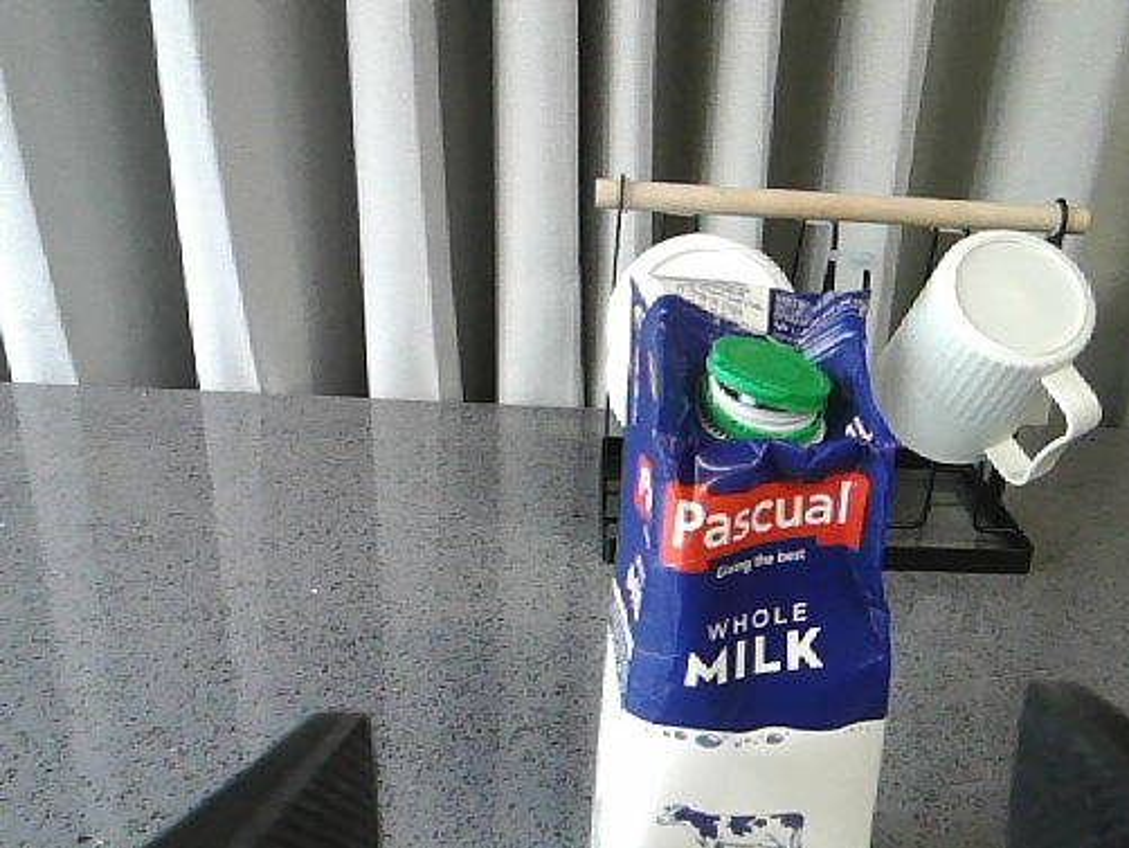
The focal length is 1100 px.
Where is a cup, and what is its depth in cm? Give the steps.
Position in the image: (997, 327)
Endpoints: (939, 461), (1071, 263)
Apparent span = sqrt((1071 - 939)**2 + (461 - 263)**2) = 238 px
Actual span ~ 11.6 cm
Distance = focal length * actual span / apparent span = 1100 * 11.6 / 238 = 53.6 cm
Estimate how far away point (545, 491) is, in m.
0.623
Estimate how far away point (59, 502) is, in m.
0.569
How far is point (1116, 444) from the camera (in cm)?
75.5
